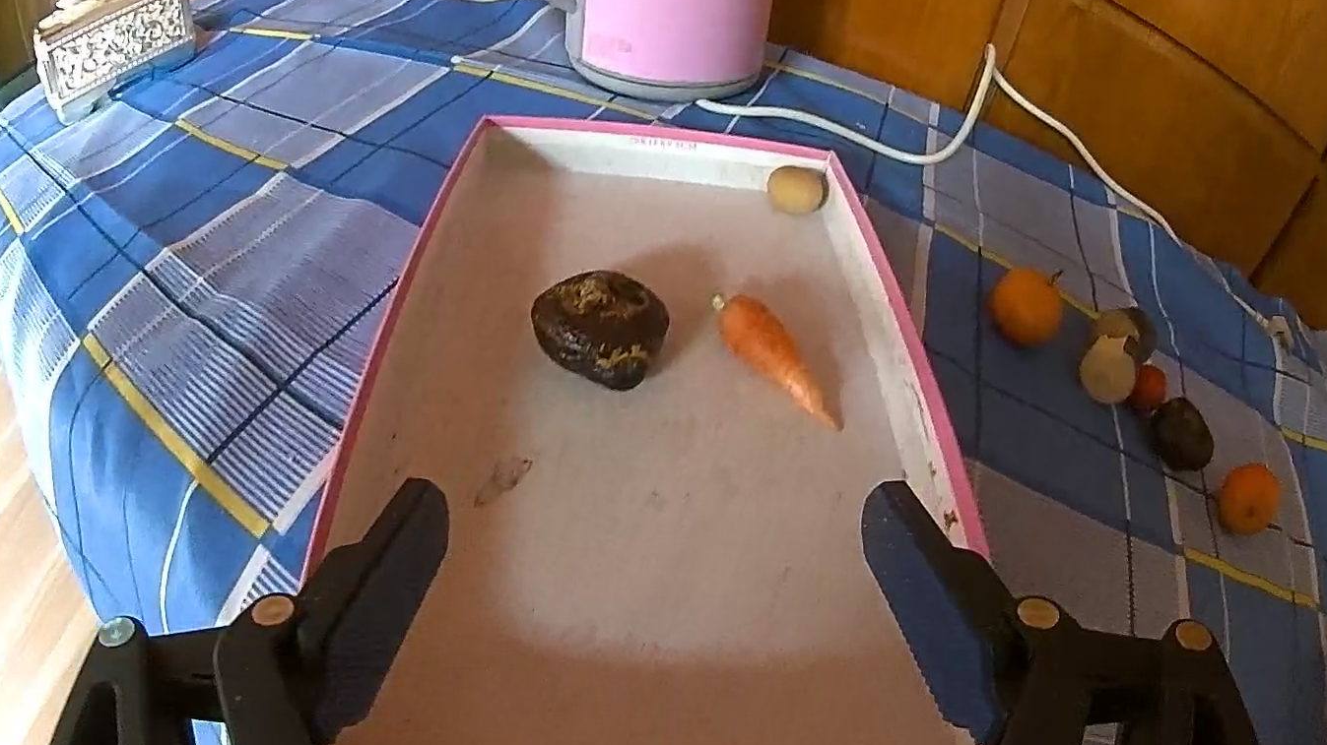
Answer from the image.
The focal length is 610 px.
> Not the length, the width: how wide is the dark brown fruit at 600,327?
0.05m.
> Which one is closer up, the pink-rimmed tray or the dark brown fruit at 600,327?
The pink-rimmed tray.
